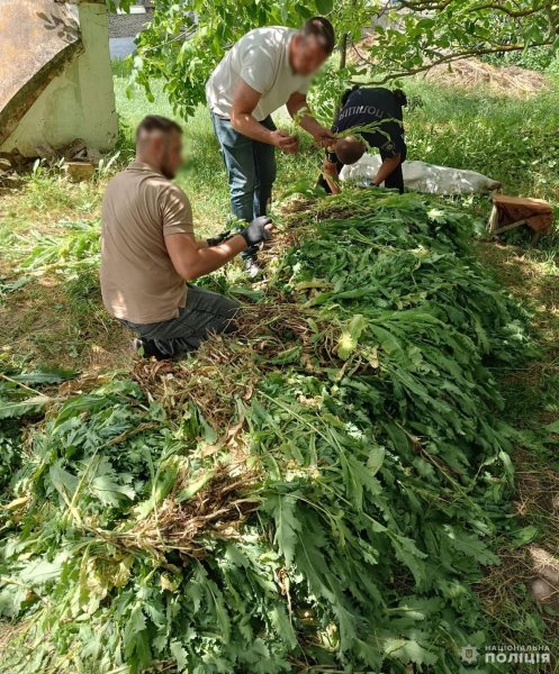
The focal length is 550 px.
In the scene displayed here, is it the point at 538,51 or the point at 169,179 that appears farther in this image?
the point at 538,51

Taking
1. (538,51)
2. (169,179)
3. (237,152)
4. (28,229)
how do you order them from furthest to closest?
(538,51), (28,229), (237,152), (169,179)

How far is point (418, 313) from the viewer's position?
297 cm

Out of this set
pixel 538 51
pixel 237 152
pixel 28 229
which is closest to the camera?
pixel 237 152

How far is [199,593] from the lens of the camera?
6.43ft

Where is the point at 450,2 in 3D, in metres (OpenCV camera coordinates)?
(1.55, -3.03, 5.00)

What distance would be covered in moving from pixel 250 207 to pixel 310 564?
293 centimetres

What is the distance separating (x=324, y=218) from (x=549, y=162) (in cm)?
406

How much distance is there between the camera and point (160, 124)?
8.23 feet

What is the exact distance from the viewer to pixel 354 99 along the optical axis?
15.5ft

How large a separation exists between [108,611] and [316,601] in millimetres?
760

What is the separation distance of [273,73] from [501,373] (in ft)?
8.24

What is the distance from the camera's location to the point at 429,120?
330 inches

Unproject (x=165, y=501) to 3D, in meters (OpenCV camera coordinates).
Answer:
(-0.45, 0.65, 2.17)

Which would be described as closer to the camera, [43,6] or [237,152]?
[237,152]

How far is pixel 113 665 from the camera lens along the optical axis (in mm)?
1956

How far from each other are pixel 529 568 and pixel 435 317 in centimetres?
135

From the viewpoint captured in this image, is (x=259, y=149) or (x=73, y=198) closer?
(x=259, y=149)

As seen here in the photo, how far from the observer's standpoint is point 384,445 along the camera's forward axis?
2.61 metres

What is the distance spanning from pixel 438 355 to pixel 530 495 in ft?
2.92

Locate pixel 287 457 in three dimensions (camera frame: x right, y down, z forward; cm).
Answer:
(3, 51, 235)

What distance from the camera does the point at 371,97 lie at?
15.2ft

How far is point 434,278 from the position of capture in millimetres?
3416
